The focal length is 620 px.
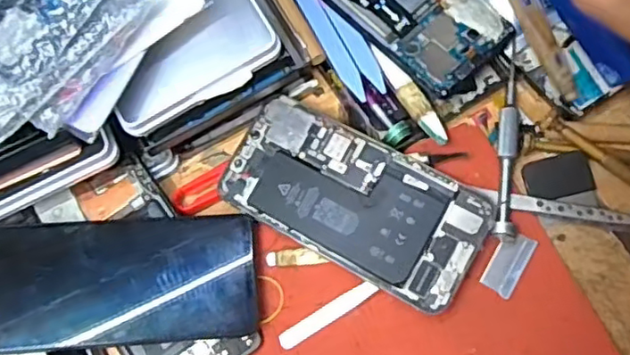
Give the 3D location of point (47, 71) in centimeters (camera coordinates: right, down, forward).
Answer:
(-12.7, -5.0, 29.3)

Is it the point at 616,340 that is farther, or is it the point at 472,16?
the point at 472,16

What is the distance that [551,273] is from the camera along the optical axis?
1.194ft

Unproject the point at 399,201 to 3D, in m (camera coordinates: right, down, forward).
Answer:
(0.050, 0.014, 0.367)

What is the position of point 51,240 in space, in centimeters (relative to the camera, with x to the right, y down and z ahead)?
(-15.1, 3.6, 35.4)

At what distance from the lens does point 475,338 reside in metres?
0.356

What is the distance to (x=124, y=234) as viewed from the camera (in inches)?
14.33

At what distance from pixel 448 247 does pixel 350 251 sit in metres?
0.057

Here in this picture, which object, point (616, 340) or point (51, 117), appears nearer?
point (51, 117)

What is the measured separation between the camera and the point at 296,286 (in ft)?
1.223

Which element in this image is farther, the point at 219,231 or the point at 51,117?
the point at 219,231

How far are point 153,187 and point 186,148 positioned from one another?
0.039 metres

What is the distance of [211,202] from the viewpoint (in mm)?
390

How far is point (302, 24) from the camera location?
0.398m

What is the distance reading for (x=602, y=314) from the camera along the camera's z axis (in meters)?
0.359

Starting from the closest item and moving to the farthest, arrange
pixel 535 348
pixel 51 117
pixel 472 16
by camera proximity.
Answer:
pixel 51 117 < pixel 535 348 < pixel 472 16

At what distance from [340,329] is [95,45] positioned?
0.675 ft

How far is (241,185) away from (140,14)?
0.121 m

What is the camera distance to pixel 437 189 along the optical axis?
0.365 metres

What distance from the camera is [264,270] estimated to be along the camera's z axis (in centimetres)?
37.5

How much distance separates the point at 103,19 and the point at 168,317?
0.541 feet

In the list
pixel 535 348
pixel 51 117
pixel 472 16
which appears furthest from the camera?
pixel 472 16
